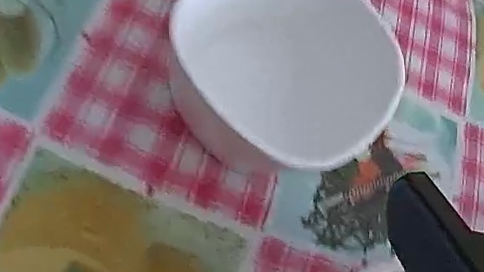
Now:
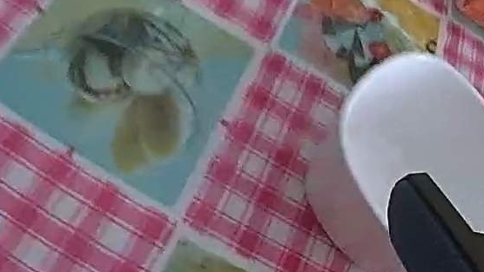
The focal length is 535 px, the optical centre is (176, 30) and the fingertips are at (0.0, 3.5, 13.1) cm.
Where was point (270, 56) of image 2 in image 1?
out of view
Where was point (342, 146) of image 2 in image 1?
[175, 43]
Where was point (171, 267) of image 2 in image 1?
[29, 177]
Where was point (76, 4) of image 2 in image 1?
out of view
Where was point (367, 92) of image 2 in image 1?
out of view
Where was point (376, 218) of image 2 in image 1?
[223, 118]
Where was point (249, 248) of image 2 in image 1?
[111, 155]
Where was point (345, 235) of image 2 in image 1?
[206, 136]
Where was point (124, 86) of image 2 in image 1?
out of view
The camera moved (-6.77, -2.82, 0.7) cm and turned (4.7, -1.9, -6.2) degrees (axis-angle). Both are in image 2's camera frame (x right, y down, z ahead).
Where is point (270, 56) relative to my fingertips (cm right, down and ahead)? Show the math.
Match in image 1: out of view, so can't triangulate
Estimated depth ≈ 31.9 cm
Right of the camera = (x − centre x) × depth / focal length = (270 − 176) × 31.9 / 535 = 5.6 cm
Down from the camera = (y − centre y) × depth / focal length = (56 − 30) × 31.9 / 535 = 1.6 cm
Offset = (right, down, depth) − fingertips = (5.6, 1.6, 31.9) − (0.0, 3.5, 13.1) = (5.6, -1.9, 18.8) cm
If I closed now, would that point be between the fingertips? no
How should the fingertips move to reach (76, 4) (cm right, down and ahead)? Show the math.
Match in image 1: out of view, so can't triangulate
Estimated depth ≈ 30.1 cm
Right of the camera = (x − centre x) × depth / focal length = (76 − 176) × 30.1 / 535 = -5.6 cm
Down from the camera = (y − centre y) × depth / focal length = (4 − 30) × 30.1 / 535 = -1.5 cm
Offset = (right, down, depth) − fingertips = (-5.6, -1.5, 30.1) − (0.0, 3.5, 13.1) = (-5.6, -5.0, 17.0) cm
If I closed now, would that point be between the fingertips? no
